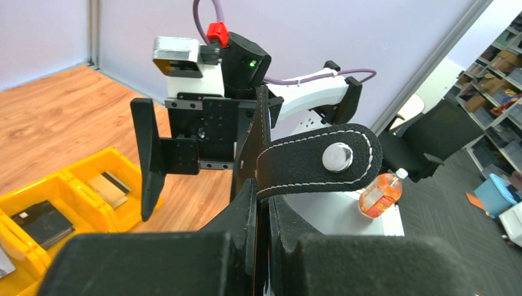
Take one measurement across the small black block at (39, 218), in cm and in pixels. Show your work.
True size ≈ 9.2 cm
Edges: (28, 207), (60, 240)
Size in the image = sqrt((60 - 28)^2 + (240 - 207)^2) = 46 px
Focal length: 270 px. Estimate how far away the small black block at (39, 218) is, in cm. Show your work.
Distance = focal length * true size / size in the image = 270 * 9.2 / 46 = 54.0 cm
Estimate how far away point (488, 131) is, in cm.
448.1
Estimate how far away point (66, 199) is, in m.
0.556
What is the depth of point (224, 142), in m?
0.300
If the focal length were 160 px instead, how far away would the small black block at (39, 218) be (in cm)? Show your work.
Distance = focal length * true size / size in the image = 160 * 9.2 / 46 = 32.0 cm
